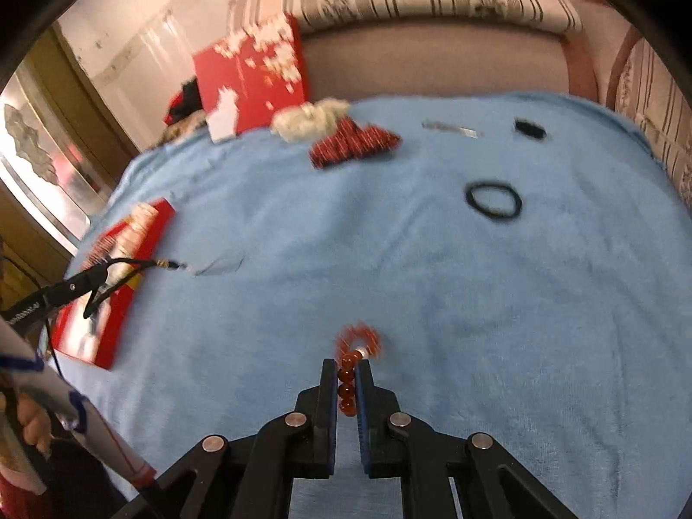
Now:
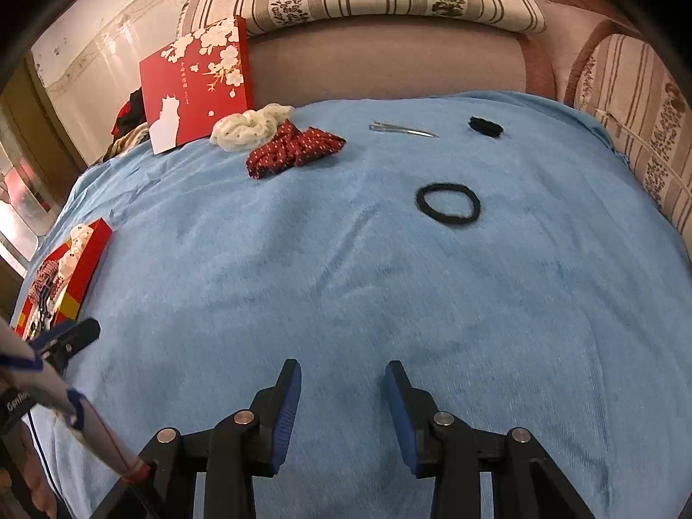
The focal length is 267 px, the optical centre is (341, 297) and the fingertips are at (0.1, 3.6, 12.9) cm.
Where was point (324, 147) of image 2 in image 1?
[382, 142]
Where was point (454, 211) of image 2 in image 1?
[498, 208]
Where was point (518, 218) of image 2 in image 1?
[556, 217]
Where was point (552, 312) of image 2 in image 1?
[581, 305]
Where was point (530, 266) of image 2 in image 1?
[563, 262]
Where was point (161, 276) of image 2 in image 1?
[228, 252]
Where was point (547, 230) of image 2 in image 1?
[581, 229]
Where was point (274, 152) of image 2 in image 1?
[335, 145]
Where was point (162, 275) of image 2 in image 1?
[228, 251]
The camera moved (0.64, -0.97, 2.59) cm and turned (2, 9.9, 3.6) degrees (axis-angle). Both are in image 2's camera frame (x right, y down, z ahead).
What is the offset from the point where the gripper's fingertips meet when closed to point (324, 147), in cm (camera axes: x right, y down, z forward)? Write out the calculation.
Match in image 1: (382, 142)
Lens distortion: too large to triangulate
Estimated depth ≈ 22.8 cm
Right of the camera ≈ -1.6 cm
Down from the camera ≈ -14.5 cm
Offset = (right, down, depth) - fingertips = (-1.6, -14.5, 22.8) - (0.1, 3.6, 12.9) = (-1.7, -18.1, 9.9) cm
Would closing now pinch that exact spot? no
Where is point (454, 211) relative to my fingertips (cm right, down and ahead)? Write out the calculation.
Match in image 1: (498, 208)
Lens distortion: too large to triangulate
Estimated depth ≈ 19.3 cm
Right of the camera ≈ 9.0 cm
Down from the camera ≈ -6.9 cm
Offset = (right, down, depth) - fingertips = (9.0, -6.9, 19.3) - (0.1, 3.6, 12.9) = (8.9, -10.5, 6.4) cm
Would closing now pinch that exact spot? no
